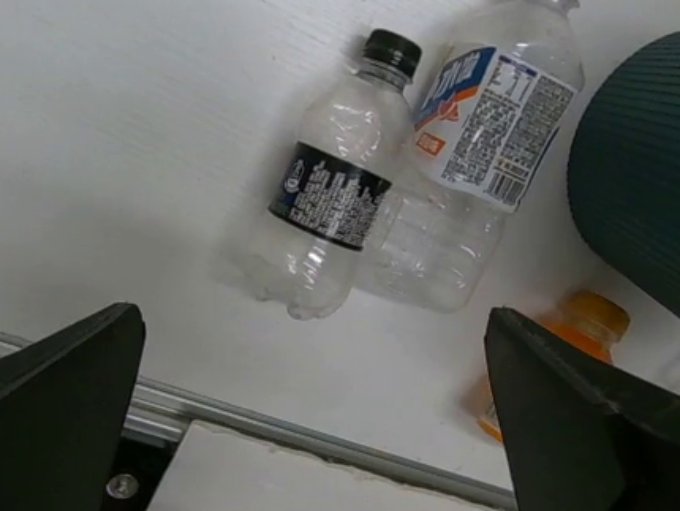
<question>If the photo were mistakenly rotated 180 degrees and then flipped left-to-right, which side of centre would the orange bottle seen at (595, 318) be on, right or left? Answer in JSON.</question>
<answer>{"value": "right"}</answer>
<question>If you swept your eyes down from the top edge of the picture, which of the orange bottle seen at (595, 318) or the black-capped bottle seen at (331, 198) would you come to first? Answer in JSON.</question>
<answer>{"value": "the black-capped bottle"}</answer>
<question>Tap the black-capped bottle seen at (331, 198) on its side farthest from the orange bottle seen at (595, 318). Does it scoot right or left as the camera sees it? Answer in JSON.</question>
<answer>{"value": "right"}</answer>
